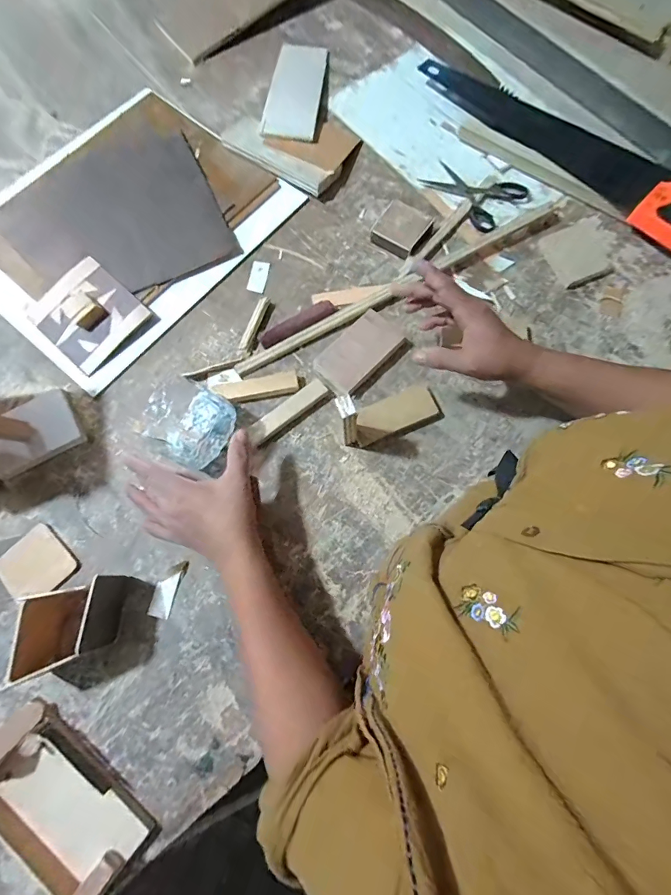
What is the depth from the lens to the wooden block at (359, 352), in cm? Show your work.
Opposite edges: (326, 386), (391, 321)
Actual span across the line of sight ≈ 11.6 cm
Span in the image = √((391 - 326)² + (386 - 321)²) = 92 px
Focal length ≈ 400 px
Distance from the camera = focal length × actual span / span in the image = 400 × 11.6 / 92 = 50.4 cm
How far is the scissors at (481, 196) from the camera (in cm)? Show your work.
Opposite edges: (419, 179), (486, 233)
Actual span across the line of sight ≈ 12.3 cm
Span in the image = √((486 - 419)² + (233 - 179)²) = 86 px
Distance from the camera = focal length × actual span / span in the image = 400 × 12.3 / 86 = 57.2 cm
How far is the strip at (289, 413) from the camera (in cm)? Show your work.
Opposite edges: (250, 443), (326, 386)
Actual span across the line of sight ≈ 11.4 cm
Span in the image = √((326 - 250)² + (443 - 386)²) = 95 px
Distance from the camera = focal length × actual span / span in the image = 400 × 11.4 / 95 = 48.0 cm
